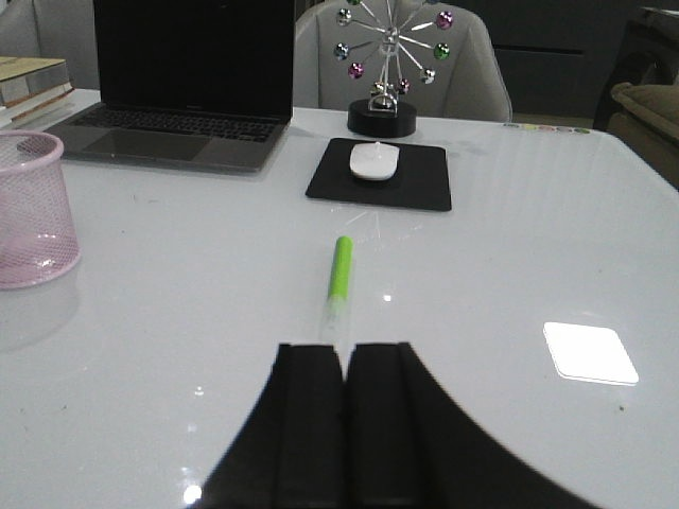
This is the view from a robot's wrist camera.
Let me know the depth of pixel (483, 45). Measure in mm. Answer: Pixel (483, 45) lies at roughly 948 millimeters from the camera.
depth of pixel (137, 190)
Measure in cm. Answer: Pixel (137, 190) appears at a camera distance of 57.8 centimeters.
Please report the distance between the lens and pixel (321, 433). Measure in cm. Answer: From the lens, pixel (321, 433) is about 8.5 centimeters away.
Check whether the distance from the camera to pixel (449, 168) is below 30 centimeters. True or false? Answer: False.
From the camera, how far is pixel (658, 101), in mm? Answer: The z-distance from the camera to pixel (658, 101) is 1376 millimeters.
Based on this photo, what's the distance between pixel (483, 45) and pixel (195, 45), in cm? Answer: The straight-line distance between pixel (483, 45) and pixel (195, 45) is 50.6 centimeters.
